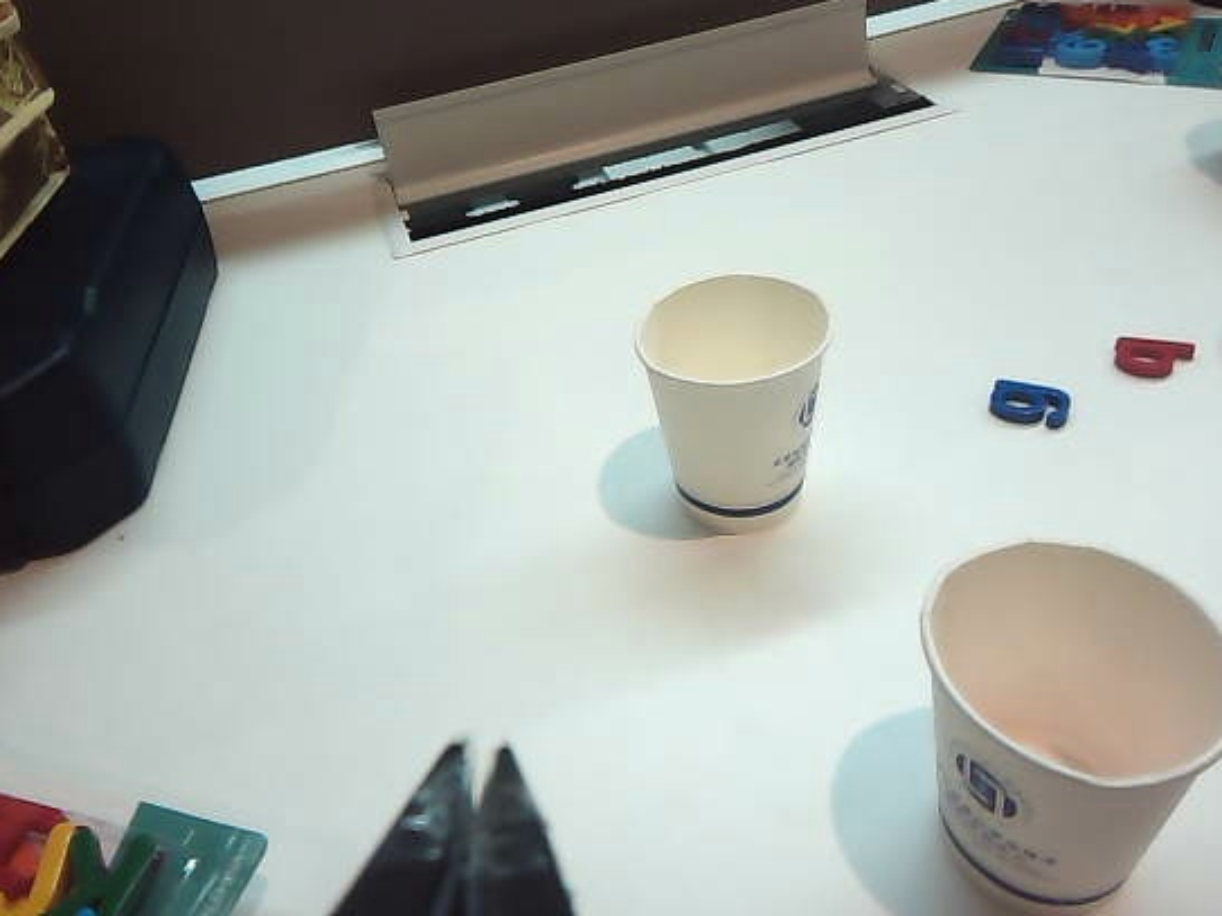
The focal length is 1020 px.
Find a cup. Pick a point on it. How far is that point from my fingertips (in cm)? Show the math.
Where the fingertips would meet: at (474, 788), depth ≈ 9.5 cm
Cup: at (732, 343), depth ≈ 41.8 cm
Ahead = object depth − fingertip depth = 41.8 − 9.5 = 32.3 cm
Right of the fingertips ≈ 7.4 cm
Down from the fingertips ≈ -5.2 cm
Straight-line distance = √(ahead² + right² + down²) = √(32.3² + 7.4² + (-5.2)²) = 33.5 cm
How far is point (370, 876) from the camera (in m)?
0.078
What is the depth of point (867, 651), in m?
0.360
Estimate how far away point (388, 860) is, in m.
0.081
